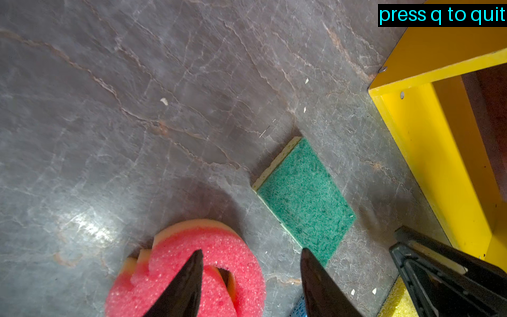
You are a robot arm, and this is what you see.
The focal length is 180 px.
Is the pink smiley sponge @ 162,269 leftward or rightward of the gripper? My answer: left.
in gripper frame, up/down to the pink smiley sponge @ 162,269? You need 1.5 centimeters down.
